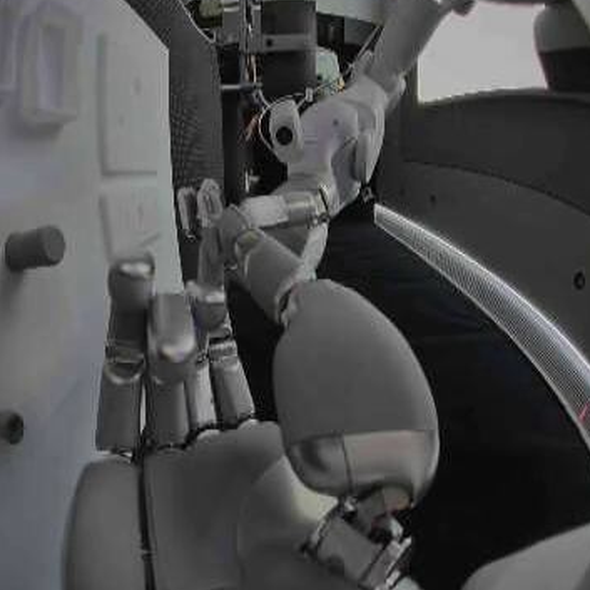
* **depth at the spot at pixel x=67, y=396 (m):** 0.10
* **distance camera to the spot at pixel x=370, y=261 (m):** 2.11
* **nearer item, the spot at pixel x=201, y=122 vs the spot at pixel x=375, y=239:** spot at pixel x=201, y=122
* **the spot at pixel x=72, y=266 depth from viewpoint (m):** 0.11
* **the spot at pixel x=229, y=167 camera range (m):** 1.40
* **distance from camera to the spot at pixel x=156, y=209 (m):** 0.24
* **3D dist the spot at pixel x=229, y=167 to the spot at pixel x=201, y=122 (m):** 1.08
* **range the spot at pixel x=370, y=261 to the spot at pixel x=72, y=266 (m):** 2.20
